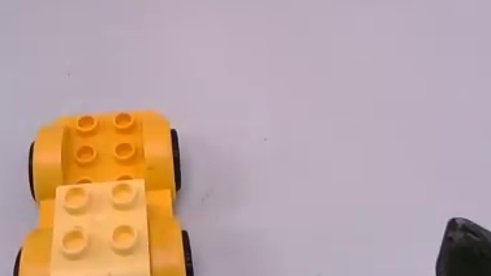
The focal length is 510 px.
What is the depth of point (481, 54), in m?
0.29
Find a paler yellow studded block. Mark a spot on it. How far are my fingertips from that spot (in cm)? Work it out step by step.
Where the fingertips would meet: pixel (191, 250), depth ≈ 9.5 cm
Paler yellow studded block: pixel (102, 258), depth ≈ 16.5 cm
Ahead = object depth - fingertip depth = 16.5 - 9.5 = 7.0 cm
Right of the fingertips ≈ -2.8 cm
Down from the fingertips ≈ 2.8 cm
Straight-line distance = √(ahead² + right² + down²) = √(7.0² + (-2.8)² + 2.8²) = 8.0 cm
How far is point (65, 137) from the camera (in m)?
0.21
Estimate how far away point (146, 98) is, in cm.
26.4
